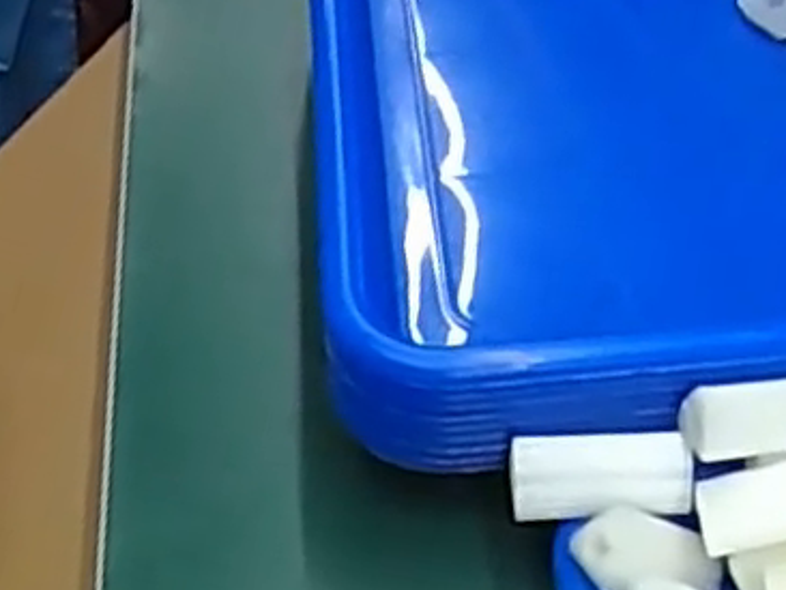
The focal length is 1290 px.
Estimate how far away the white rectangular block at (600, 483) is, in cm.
32.8
